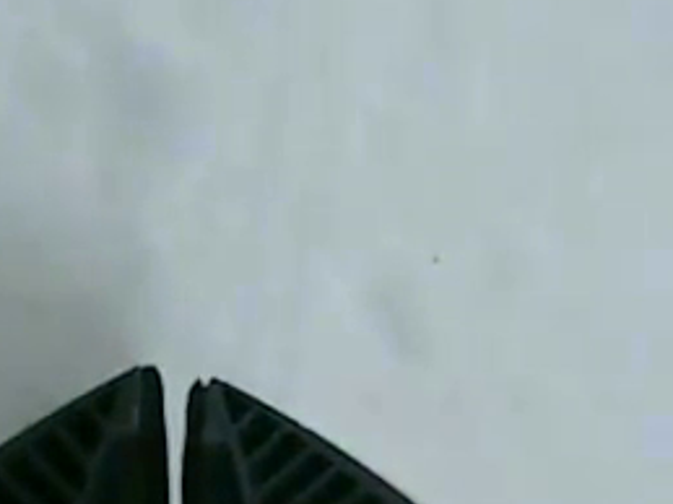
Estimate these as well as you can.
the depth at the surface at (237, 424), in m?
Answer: I'd say 0.110 m.
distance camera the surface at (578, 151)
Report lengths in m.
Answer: Estimated at 0.142 m.
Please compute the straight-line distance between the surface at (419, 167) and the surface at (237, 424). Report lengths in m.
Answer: Around 0.041 m, point to point.
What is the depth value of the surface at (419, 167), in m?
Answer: That's 0.135 m.
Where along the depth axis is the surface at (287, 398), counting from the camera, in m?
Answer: Maybe 0.133 m.
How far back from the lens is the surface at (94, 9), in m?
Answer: 0.119 m or so.
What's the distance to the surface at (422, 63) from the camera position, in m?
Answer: 0.133 m from the camera.
